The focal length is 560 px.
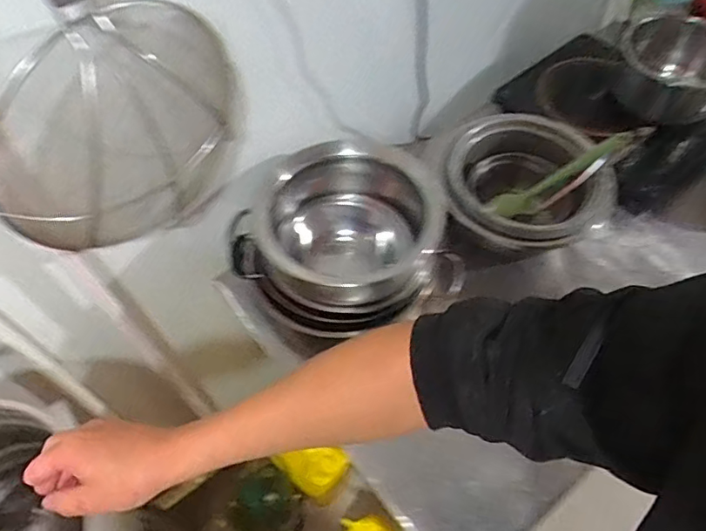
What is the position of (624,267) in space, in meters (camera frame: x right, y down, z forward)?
(0.455, 0.003, 0.939)

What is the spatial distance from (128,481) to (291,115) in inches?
23.03

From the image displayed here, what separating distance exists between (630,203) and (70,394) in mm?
986

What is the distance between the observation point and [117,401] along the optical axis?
40.12 inches

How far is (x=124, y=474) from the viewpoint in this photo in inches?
18.15

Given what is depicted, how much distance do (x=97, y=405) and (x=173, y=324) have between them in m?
0.20

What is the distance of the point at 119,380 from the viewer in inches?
39.21

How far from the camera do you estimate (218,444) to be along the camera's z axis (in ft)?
1.52

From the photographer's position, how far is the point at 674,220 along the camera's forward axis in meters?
1.01

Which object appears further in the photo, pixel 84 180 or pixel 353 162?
pixel 353 162

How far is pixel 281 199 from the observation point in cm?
83.6

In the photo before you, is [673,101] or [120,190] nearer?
[120,190]

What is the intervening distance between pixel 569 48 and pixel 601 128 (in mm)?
237

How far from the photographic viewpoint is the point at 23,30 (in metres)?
0.52

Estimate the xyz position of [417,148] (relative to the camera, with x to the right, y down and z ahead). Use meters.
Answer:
(0.120, -0.217, 1.045)

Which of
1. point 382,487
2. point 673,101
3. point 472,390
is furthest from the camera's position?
point 673,101

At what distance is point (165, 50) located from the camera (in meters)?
0.64

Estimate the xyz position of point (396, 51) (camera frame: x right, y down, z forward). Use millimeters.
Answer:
(65, -317, 834)

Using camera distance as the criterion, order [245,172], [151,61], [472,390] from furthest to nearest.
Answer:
[245,172]
[151,61]
[472,390]

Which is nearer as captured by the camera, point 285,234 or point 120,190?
point 120,190

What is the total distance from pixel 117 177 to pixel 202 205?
27.4 cm

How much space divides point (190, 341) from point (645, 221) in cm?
87.4

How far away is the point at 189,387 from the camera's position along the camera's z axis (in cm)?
106.7
